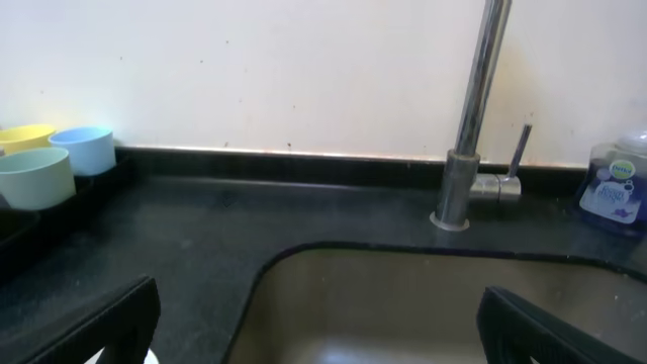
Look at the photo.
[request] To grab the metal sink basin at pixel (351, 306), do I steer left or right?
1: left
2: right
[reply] 2: right
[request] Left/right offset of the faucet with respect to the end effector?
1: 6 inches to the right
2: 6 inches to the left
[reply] 1: 6 inches to the right
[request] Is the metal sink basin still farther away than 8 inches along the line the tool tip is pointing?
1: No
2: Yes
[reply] 1: No
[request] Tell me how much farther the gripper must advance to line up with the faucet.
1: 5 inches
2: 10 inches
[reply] 2: 10 inches
